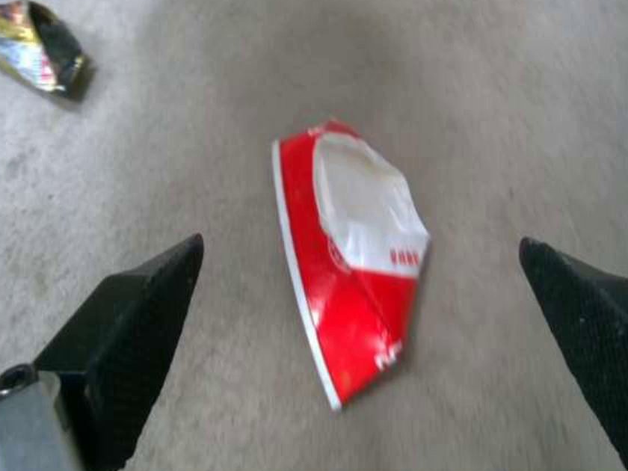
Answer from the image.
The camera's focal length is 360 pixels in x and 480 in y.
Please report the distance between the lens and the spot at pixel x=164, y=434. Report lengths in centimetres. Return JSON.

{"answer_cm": 23.9}

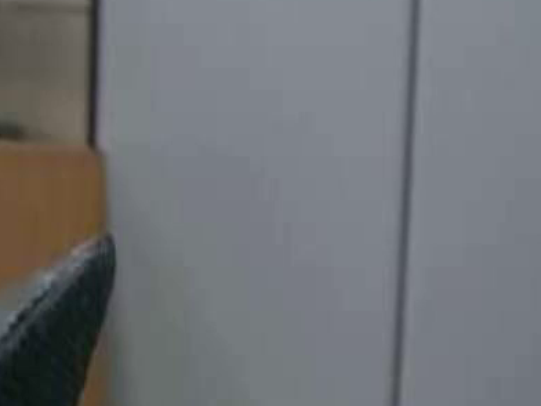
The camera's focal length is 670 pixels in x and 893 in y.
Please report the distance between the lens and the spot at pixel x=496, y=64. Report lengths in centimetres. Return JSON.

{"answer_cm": 103.5}

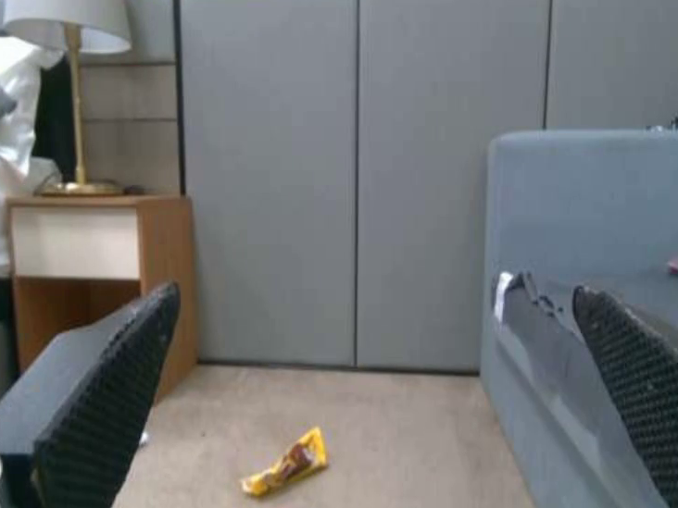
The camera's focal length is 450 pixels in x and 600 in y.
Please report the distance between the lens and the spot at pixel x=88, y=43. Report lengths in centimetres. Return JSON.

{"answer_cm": 139.2}

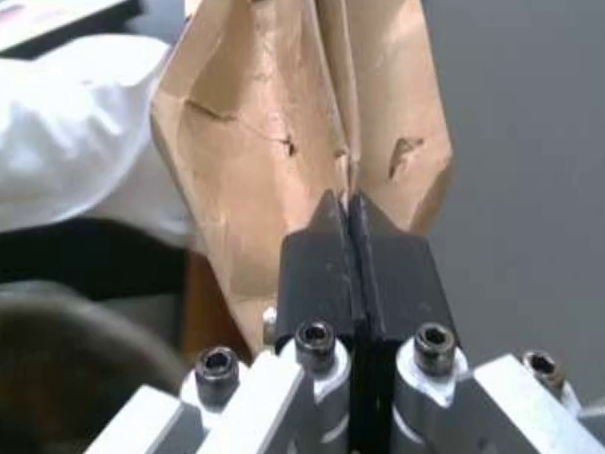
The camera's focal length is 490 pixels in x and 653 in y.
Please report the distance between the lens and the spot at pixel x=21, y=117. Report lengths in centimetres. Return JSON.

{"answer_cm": 80.8}

